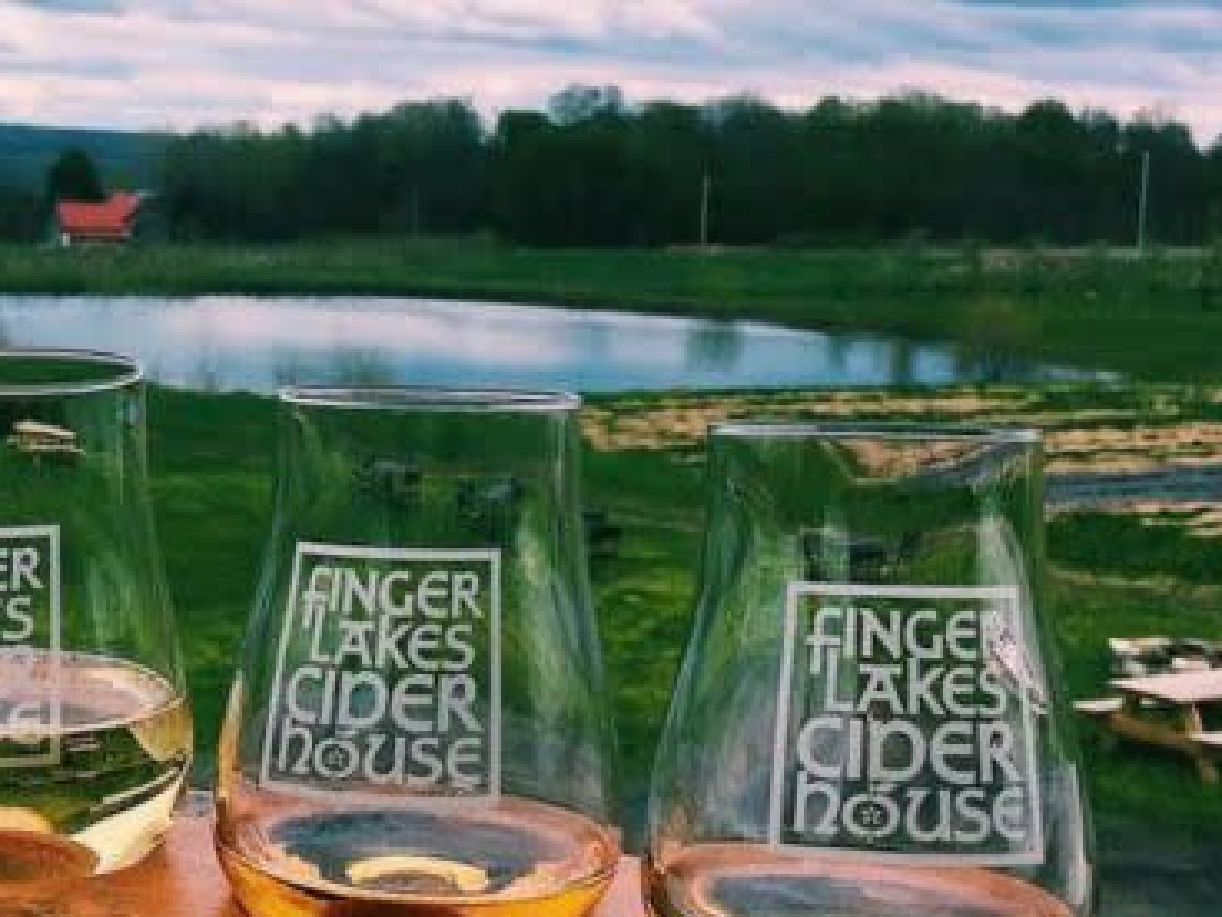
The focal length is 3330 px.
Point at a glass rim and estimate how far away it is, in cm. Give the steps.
Location: (874, 433)
Edge pixels: (708, 430), (1041, 436)
Apparent span = sqrt((1041 - 708)^2 + (436 - 430)^2) = 333 px
Physical span: about 5.4 cm
Distance from the camera = focal length * physical span / apparent span = 3330 * 5.4 / 333 = 54.0 cm
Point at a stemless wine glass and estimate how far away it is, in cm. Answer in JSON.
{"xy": [871, 745], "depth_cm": 53.6}
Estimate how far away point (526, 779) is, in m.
0.577
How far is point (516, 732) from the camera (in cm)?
57.5
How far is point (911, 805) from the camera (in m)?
0.531
